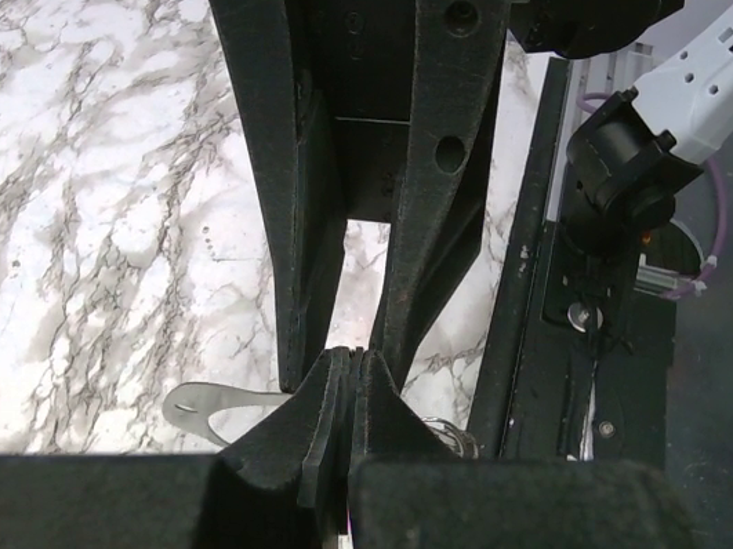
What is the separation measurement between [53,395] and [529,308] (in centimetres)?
39.9

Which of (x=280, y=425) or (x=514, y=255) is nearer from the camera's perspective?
(x=280, y=425)

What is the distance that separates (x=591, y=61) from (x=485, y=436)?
1.575ft

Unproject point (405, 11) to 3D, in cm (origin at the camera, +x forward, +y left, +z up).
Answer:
(14.2, -1.0, 6.8)

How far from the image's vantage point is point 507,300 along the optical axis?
1.575ft

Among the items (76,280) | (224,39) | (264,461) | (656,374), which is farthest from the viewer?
(76,280)

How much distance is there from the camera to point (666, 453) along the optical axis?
407 millimetres

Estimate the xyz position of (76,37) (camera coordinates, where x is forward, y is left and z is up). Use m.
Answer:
(0.643, 0.338, 0.276)

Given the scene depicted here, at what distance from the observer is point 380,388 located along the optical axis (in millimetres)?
110

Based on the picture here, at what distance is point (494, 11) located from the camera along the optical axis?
122mm

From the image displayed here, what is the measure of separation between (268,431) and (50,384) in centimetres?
41.8

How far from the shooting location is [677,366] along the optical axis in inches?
17.51

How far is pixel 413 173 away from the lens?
0.14 m

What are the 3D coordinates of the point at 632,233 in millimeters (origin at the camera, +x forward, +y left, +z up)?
(428, -214, 33)

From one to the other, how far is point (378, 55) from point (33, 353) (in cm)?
41.7

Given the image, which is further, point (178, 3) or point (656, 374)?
point (178, 3)

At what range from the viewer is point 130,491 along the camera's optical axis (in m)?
0.03

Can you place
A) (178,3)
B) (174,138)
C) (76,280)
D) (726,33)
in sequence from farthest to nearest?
1. (178,3)
2. (174,138)
3. (76,280)
4. (726,33)

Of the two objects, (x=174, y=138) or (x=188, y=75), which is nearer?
(x=174, y=138)

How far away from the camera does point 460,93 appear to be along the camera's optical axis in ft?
0.44

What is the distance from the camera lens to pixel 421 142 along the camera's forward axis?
0.14 metres

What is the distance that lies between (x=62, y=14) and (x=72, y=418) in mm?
512

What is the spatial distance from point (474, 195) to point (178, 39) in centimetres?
59.0
